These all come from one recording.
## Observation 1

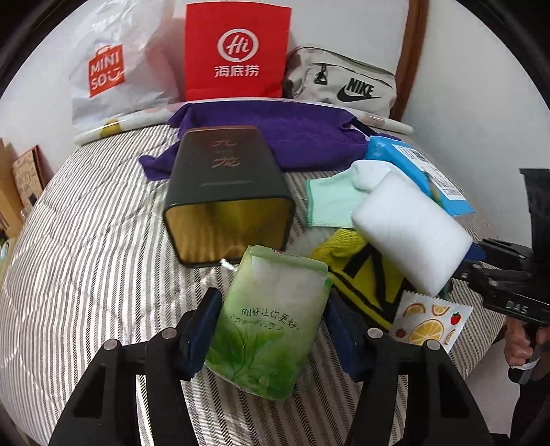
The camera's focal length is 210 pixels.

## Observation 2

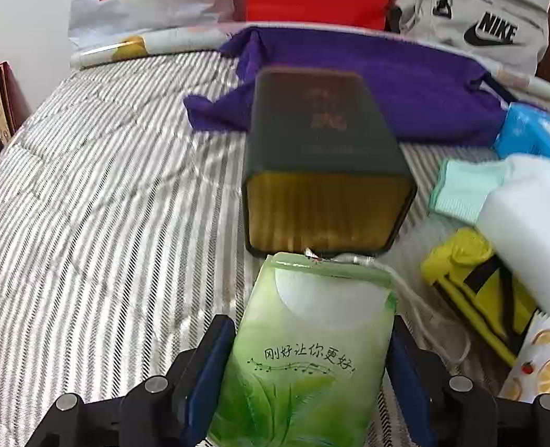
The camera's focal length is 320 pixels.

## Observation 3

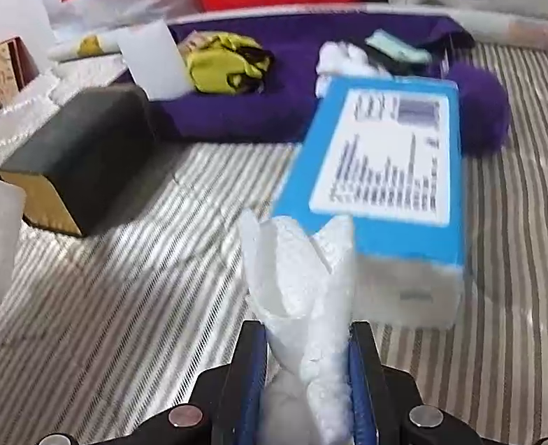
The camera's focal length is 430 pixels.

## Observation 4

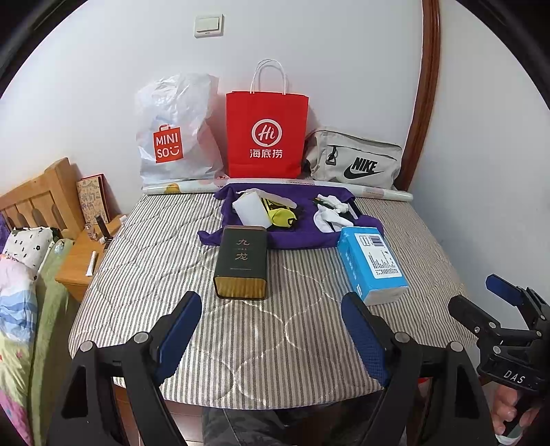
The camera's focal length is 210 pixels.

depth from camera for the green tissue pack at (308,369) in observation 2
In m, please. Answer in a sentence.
It's roughly 0.087m from the lens.
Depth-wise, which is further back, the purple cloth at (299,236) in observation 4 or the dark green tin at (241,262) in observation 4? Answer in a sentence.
It's the purple cloth.
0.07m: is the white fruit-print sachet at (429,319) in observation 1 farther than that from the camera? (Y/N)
Y.
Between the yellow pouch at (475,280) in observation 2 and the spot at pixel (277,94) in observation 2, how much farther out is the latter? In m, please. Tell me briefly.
0.024m, approximately.
